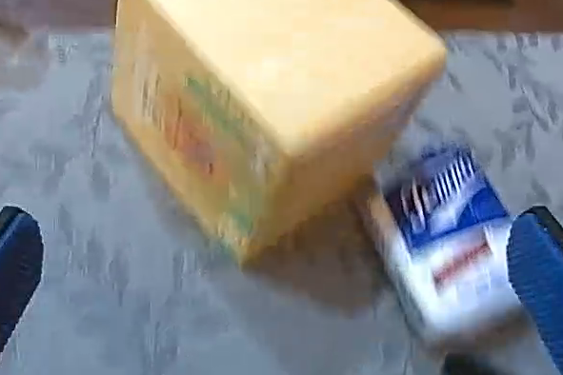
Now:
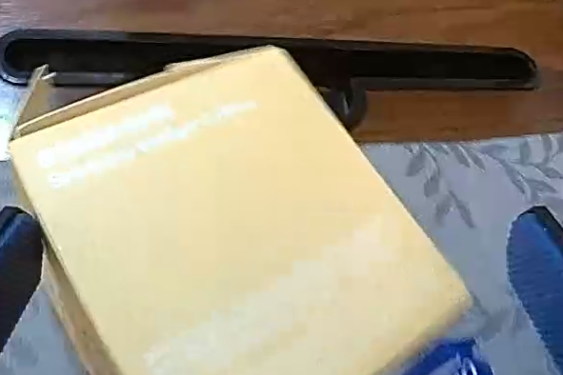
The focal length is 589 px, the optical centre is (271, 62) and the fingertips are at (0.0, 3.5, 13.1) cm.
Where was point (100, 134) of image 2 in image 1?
out of view
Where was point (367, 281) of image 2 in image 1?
[372, 31]
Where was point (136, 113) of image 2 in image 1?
out of view
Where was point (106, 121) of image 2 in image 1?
out of view
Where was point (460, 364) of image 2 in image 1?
[455, 159]
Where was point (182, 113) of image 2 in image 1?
out of view
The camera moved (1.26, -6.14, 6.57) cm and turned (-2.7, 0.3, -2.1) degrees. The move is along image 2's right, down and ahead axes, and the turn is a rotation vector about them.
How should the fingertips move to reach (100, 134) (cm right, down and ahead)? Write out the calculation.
In image 1: out of view, so can't triangulate
Depth ~ 12.0 cm
Right of the camera = (x - centre x) * depth / focal length = (100 - 271) * 12.0 / 589 = -3.5 cm
Down from the camera = (y - centre y) * depth / focal length = (134 - 62) * 12.0 / 589 = 1.5 cm
From the fingertips = (right, down, depth) - fingertips = (-3.5, 1.5, 12.0) - (0.0, 3.5, 13.1) = (-3.5, -2.0, -1.1) cm
Between the fingers? no
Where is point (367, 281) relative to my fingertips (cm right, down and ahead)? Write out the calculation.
In image 1: (372, 31)
Lens distortion: noticeable, but triangulation still works here
Without the rotation = (372, 31) rotated by (2.7, -0.3, 2.1) degrees = (371, 7)
Shift in y = 7 - 281 = -274 px
Pixels from centre = 7 - 62 = -55 px
Depth = (focal length * move down - pixels from centre * move ahead) / shift = (589 * (-6.14) - (-55) * 6.57) / (-274) = (-3616.46 - (-361.35)) / (-274) = -3255.11 / (-274) = 11.9 cm
Right of the camera ~ 2.1 cm
Down from the camera ~ 4.7 cm
From the fingertips = (right, down, depth) - fingertips = (2.1, 4.7, 11.9) - (0.0, 3.5, 13.1) = (2.1, 1.2, -1.2) cm
Between the fingers? maybe
